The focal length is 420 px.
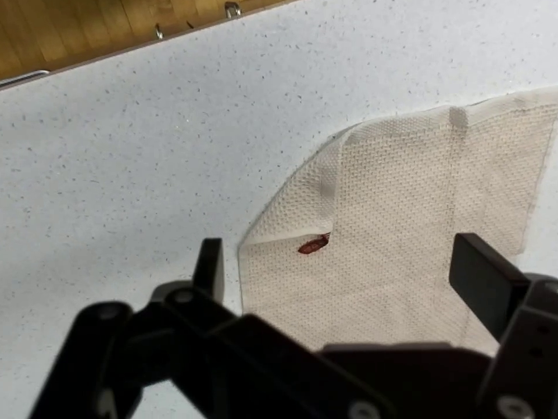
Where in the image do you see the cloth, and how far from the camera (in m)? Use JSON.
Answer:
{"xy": [393, 204], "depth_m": 0.443}

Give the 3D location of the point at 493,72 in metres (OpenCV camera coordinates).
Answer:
(0.200, -0.128, 0.407)

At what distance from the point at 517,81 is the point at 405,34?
13.1 cm

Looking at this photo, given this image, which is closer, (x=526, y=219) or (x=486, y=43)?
(x=486, y=43)

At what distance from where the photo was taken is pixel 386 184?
0.431m

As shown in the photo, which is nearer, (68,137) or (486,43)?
(68,137)

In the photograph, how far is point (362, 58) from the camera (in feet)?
1.212

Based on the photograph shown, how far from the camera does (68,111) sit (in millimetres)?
328

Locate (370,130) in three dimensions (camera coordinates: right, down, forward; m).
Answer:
(0.084, -0.073, 0.395)

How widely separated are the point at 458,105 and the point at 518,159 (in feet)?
0.336

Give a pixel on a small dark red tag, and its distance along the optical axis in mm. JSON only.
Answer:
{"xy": [313, 244], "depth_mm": 436}

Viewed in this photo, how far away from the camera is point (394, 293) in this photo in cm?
49.7

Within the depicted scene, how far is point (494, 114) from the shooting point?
426 millimetres

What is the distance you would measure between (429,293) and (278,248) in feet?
0.660

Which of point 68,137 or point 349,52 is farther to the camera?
point 349,52

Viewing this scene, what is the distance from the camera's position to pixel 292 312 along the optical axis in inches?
18.58

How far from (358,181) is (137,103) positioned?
0.218m

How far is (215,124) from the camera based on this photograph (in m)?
0.362

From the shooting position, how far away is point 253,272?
0.436m
